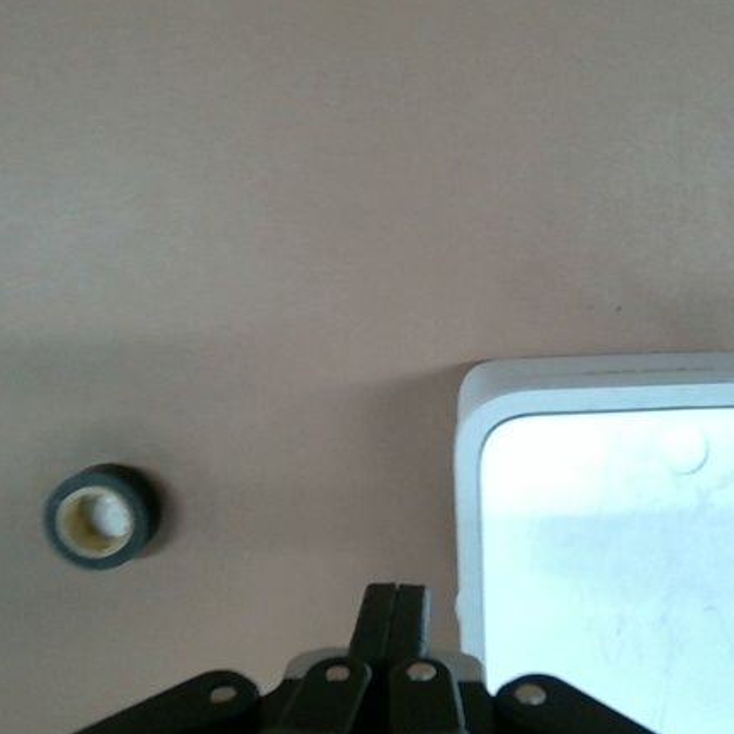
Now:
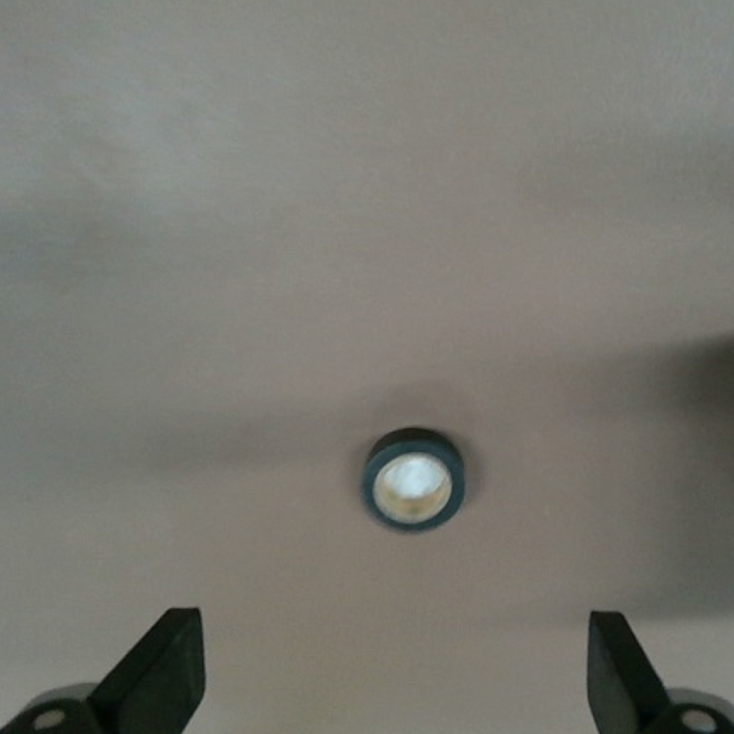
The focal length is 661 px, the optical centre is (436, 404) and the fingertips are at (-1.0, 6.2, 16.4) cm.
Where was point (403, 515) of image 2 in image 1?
[86, 550]
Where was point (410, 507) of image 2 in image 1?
[93, 542]
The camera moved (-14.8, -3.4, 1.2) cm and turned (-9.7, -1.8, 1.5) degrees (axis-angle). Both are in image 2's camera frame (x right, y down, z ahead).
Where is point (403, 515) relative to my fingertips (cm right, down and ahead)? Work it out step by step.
In image 1: (86, 550)
Lens distortion: small
Corrected for the turn = (86, 550) rotated by (9.7, 1.8, -1.5) degrees = (122, 443)
Disparity in x = 122 − 403 = -281 px
Pixels from centre = 122 − 436 = -314 px
Depth = (focal length × move right − pixels from centre × move ahead) / disparity = (661 × (-14.8) − (-314) × 1.2) / (-281) = (-9782.8 − (-376.8)) / (-281) = -9406 / (-281) = 33.5 cm
Right of the camera = (x − centre x) × depth / focal length = (403 − 436) × 33.5 / 661 = -1.7 cm
Down from the camera = (y − centre y) × depth / focal length = (515 − 404) × 33.5 / 661 = 5.6 cm
Offset = (right, down, depth) − fingertips = (-1.7, 5.6, 33.5) − (-1.0, 6.2, 16.4) = (-0.7, -0.6, 17.1) cm
Between the fingers? no
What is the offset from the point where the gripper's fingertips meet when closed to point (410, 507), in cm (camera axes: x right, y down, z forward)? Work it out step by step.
In image 1: (93, 542)
Lens distortion: small
Corrected for the turn = (93, 542) rotated by (9.7, 1.8, -1.5) degrees = (128, 435)
Disparity in x = 128 − 410 = -282 px
Pixels from centre = 128 − 436 = -308 px
Depth = (focal length × move right − pixels from centre × move ahead) / disparity = (661 × (-14.8) − (-308) × 1.2) / (-282) = (-9782.8 − (-369.6)) / (-282) = -9413.2 / (-282) = 33.4 cm
Right of the camera = (x − centre x) × depth / focal length = (410 − 436) × 33.4 / 661 = -1.3 cm
Down from the camera = (y − centre y) × depth / focal length = (507 − 404) × 33.4 / 661 = 5.2 cm
Offset = (right, down, depth) − fingertips = (-1.3, 5.2, 33.4) − (-1.0, 6.2, 16.4) = (-0.3, -1.0, 17.0) cm
Between the fingers? no
